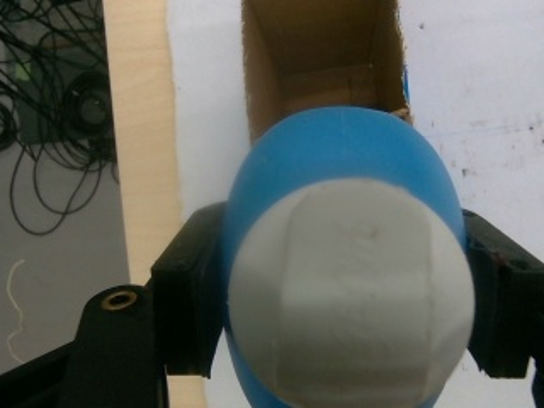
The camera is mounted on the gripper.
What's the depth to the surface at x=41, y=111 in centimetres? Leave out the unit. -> 122.4
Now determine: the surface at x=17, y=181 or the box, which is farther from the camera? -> surface at x=17, y=181
